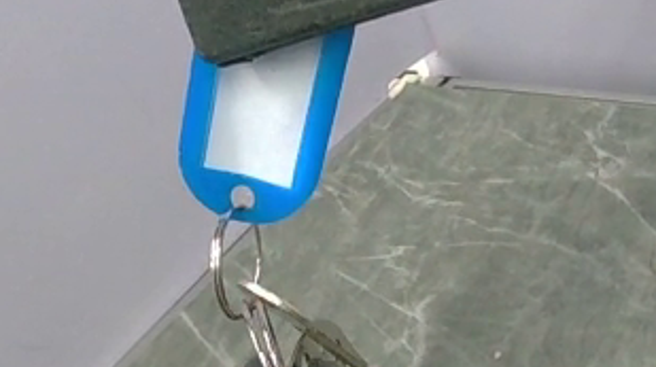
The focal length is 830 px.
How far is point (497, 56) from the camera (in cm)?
80.6
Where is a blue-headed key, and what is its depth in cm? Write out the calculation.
Pixel: (257, 115)
Opposite edges: (186, 100), (329, 132)
Size in pixels = √((329 - 186)² + (132 - 100)²) = 147 px
Actual size ≈ 2.2 cm
Depth = focal length × actual size / size in pixels = 830 × 2.2 / 147 = 12.4 cm
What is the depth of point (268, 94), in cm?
12.2
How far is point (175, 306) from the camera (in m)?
0.695
